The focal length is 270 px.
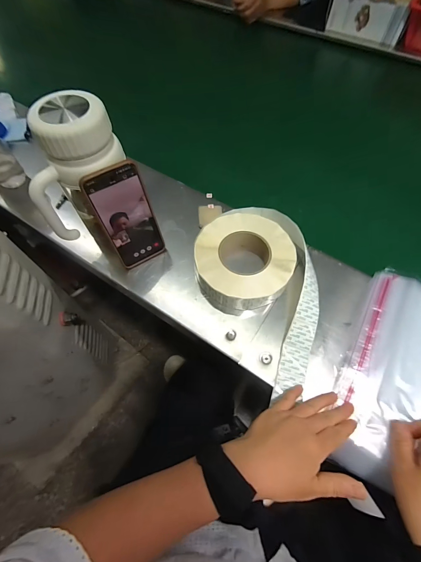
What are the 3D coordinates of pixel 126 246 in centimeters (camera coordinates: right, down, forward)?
(-13.1, -5.3, 42.7)

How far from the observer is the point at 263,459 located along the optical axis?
0.266 meters

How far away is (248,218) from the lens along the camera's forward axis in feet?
1.483

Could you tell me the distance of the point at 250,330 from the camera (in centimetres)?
41.0

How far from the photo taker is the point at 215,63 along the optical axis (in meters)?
0.789

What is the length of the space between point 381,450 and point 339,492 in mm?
105

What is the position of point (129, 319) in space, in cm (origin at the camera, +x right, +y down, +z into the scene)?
(-36.4, 17.1, 122.9)

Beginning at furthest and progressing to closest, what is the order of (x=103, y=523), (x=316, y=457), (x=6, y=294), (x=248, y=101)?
(x=248, y=101) > (x=6, y=294) > (x=316, y=457) > (x=103, y=523)

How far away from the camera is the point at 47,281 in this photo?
0.611 meters

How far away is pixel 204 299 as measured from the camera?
1.427ft

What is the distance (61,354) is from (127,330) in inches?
19.66

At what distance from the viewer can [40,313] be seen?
56.5cm

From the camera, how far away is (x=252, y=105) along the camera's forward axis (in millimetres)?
824

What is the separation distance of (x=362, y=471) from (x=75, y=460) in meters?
0.967

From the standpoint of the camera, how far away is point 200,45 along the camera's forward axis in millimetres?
769

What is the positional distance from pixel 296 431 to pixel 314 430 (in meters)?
0.024

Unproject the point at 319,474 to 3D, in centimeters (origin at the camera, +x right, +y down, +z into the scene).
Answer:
(11.0, 19.4, 27.4)

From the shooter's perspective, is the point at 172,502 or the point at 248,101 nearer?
the point at 172,502

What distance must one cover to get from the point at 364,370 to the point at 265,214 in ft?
0.919

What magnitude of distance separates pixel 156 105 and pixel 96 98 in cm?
51.1

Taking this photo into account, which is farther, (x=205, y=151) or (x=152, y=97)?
(x=205, y=151)

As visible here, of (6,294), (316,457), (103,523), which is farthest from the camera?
(6,294)
